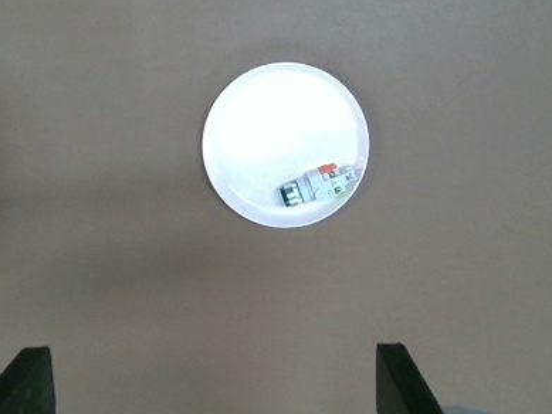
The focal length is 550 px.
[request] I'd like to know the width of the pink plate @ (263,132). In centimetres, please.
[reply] Approx. 18.4cm.
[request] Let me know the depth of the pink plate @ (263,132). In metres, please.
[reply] Approx. 0.622m.
